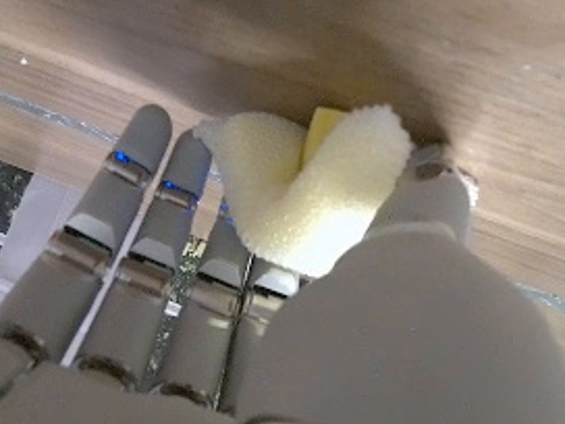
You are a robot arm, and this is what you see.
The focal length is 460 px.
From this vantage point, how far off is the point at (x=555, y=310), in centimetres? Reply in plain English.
Estimated at 26.5 centimeters.
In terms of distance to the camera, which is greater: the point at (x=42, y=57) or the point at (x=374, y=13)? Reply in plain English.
The farther one is the point at (x=42, y=57).
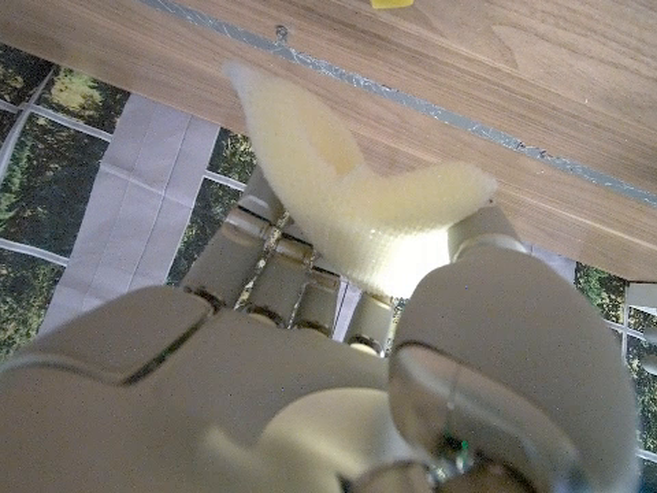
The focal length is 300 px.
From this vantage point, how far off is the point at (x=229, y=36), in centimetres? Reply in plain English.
Estimated at 29.7 centimeters.
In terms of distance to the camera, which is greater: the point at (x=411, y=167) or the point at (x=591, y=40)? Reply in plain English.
The farther one is the point at (x=411, y=167).
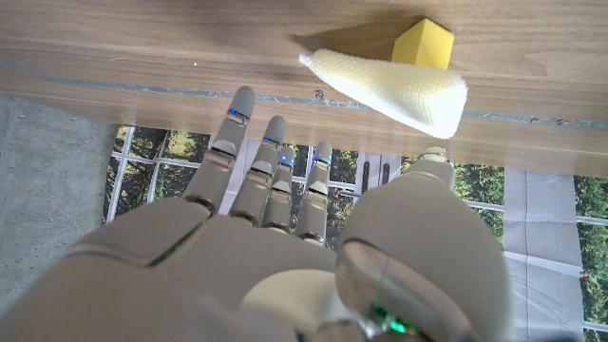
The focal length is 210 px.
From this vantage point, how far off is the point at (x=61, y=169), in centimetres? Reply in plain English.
Estimated at 50.6 centimeters.
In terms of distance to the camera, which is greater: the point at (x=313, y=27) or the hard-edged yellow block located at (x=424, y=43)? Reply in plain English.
The farther one is the point at (x=313, y=27).
